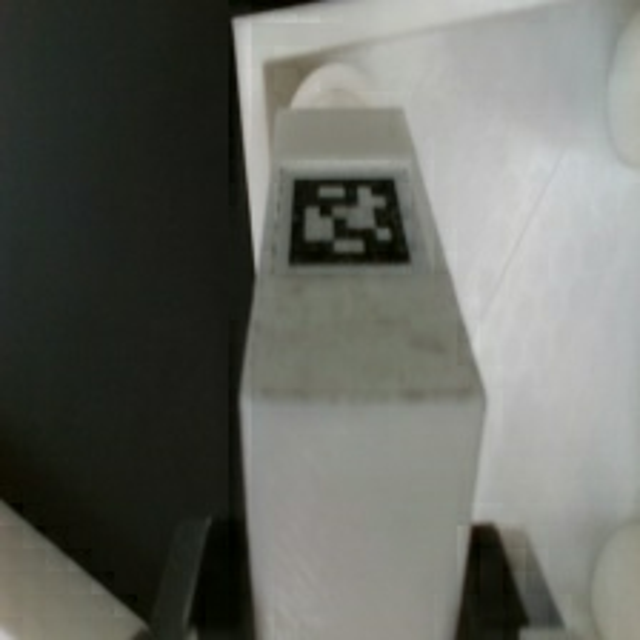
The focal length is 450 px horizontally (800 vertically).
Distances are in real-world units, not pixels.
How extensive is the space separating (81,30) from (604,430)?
0.208 m

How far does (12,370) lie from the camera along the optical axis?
156 millimetres

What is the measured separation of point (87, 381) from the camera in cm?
15.9

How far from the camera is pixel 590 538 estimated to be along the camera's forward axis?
15.9 centimetres

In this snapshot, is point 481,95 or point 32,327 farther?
point 32,327

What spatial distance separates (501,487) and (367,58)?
0.089 metres

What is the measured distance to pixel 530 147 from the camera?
13.5 centimetres

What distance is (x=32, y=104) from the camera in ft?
0.476

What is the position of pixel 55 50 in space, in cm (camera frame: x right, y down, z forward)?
(-8.5, -4.7, 14.3)

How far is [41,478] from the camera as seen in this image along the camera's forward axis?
16.2 cm

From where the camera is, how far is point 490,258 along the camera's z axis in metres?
0.139

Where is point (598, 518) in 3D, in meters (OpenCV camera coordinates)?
(0.101, 0.042, 0.167)

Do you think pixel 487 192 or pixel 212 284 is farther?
pixel 212 284

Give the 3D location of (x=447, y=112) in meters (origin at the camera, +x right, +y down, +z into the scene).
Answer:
(0.036, -0.033, 0.131)

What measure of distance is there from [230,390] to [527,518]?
0.106 meters

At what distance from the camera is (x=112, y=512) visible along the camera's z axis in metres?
0.166

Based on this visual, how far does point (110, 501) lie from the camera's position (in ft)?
0.544

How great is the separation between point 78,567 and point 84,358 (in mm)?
44

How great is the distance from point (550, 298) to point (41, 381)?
17.1 cm

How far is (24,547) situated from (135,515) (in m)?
0.035
